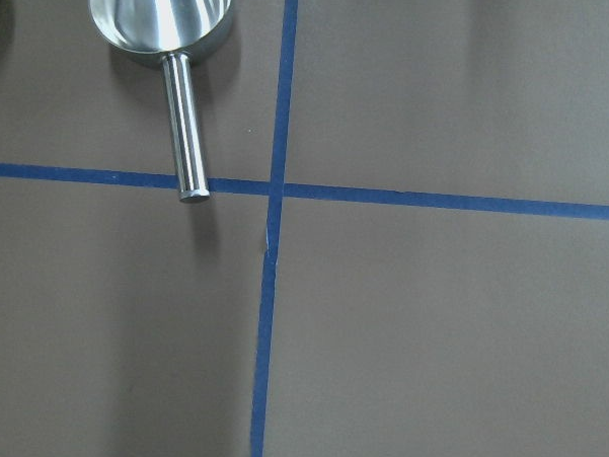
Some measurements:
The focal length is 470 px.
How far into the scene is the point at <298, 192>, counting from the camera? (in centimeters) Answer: About 34.0 cm.
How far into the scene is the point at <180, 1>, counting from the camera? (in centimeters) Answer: About 32.1 cm.
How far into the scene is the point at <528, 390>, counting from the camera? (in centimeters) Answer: About 33.5 cm.
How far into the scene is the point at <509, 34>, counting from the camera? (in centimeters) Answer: About 34.4 cm.
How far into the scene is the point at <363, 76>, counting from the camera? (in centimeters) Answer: About 34.3 cm.
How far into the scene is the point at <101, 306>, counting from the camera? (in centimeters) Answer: About 33.6 cm.
